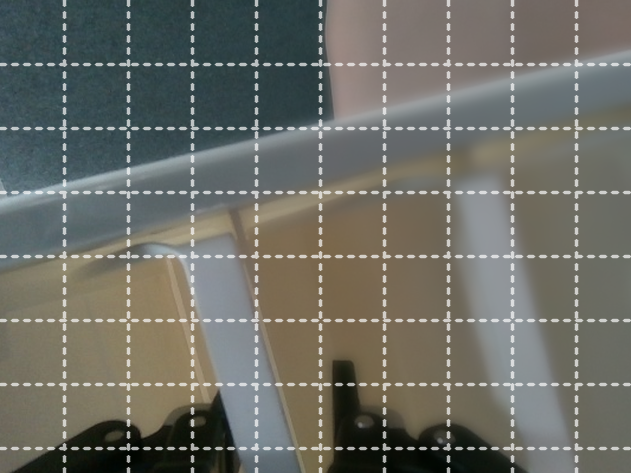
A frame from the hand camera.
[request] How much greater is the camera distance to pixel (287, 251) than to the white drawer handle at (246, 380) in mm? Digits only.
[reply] 73
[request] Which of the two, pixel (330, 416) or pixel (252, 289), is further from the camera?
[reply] pixel (330, 416)
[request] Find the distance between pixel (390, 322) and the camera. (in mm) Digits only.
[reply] 173
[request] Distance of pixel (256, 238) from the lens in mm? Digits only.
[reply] 171
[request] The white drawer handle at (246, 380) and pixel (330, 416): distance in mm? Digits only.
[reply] 87
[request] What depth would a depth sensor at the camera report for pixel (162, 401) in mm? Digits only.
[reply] 177
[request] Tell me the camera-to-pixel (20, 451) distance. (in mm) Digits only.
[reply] 135
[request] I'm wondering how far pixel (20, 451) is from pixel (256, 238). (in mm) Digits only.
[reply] 97
